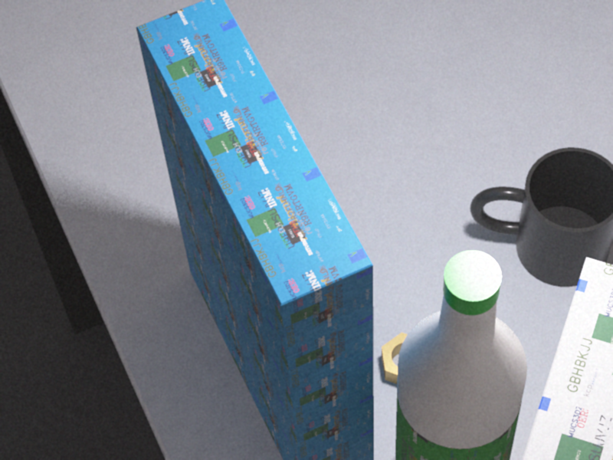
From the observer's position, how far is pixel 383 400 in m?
1.121

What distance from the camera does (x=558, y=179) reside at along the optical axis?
115.2 cm

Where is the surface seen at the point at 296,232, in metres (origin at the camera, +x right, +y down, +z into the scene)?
(-0.006, 0.001, 0.839)

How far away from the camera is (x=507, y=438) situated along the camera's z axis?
3.160ft

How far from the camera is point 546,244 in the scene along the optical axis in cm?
111.4

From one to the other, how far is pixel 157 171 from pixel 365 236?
0.172 m

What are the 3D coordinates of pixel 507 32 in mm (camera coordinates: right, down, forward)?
(162, -159, 1273)

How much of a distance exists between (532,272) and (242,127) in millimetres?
362

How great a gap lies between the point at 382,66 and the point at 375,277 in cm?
19.1

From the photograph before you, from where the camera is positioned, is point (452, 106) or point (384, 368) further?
point (452, 106)

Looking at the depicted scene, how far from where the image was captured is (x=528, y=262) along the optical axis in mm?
1156

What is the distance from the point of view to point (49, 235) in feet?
6.248

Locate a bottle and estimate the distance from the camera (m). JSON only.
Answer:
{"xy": [460, 372], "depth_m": 0.886}

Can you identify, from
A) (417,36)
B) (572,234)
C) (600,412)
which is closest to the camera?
(600,412)

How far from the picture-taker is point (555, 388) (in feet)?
2.718

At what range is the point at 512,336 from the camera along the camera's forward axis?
36.18 inches

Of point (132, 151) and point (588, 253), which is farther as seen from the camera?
point (132, 151)

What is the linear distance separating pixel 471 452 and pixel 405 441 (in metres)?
0.050
